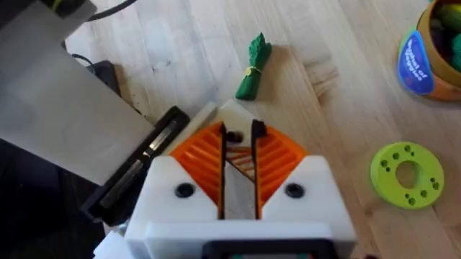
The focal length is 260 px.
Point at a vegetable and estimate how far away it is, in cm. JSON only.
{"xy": [253, 65], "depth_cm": 40.3}
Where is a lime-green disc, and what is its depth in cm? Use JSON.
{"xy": [407, 173], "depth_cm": 37.1}
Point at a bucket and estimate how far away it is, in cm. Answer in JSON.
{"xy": [432, 50], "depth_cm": 31.1}
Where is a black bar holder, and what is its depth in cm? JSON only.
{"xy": [137, 173], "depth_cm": 19.7}
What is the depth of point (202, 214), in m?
0.11
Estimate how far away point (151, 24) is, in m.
0.46
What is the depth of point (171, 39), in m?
0.45
